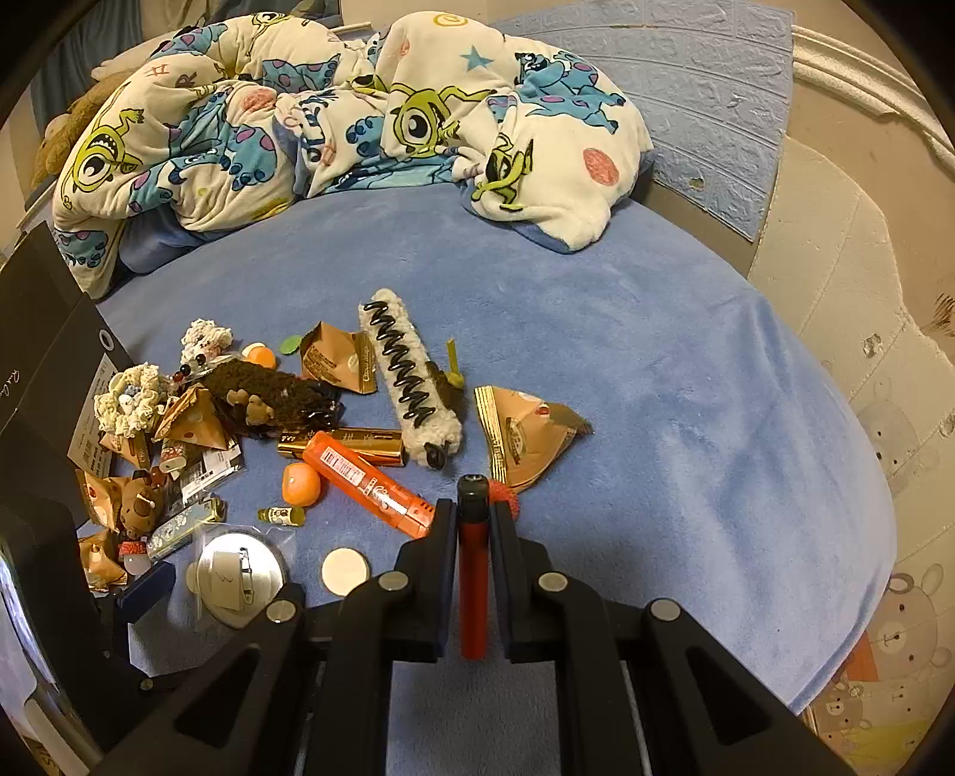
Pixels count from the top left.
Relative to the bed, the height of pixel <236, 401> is 4.2 centimetres.
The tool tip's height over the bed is 4.7 centimetres.
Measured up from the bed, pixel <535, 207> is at 2.9 centimetres.
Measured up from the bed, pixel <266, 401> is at 3.8 centimetres.
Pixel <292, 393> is 3.5 centimetres above the bed.
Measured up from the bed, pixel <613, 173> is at 5.0 centimetres.
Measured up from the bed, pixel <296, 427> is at 1.8 centimetres.
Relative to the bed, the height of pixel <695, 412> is 0.0 centimetres.
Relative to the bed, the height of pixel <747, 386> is 0.0 centimetres.
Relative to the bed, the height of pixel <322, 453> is 2.1 centimetres.
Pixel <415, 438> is 2.2 centimetres above the bed.
